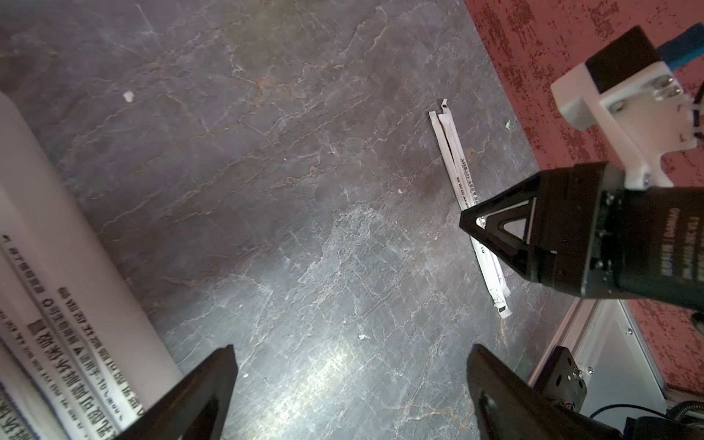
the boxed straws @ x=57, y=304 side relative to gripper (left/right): left
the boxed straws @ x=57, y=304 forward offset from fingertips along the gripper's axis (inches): 1.5
